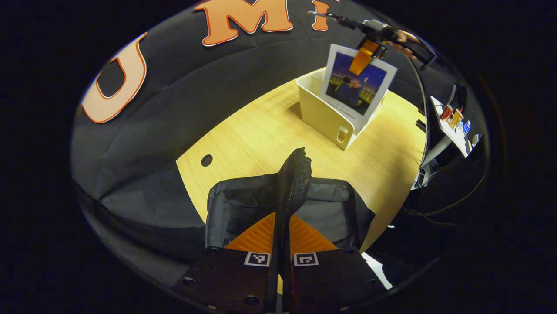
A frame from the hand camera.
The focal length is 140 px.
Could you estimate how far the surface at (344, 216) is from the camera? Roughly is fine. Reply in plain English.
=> From the viewpoint of this photo, the surface at (344, 216) is 34 centimeters away.
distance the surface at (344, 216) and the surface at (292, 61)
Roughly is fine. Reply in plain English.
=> Between the surface at (344, 216) and the surface at (292, 61), the distance is 79 centimeters.
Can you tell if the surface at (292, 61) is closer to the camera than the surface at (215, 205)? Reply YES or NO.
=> NO.
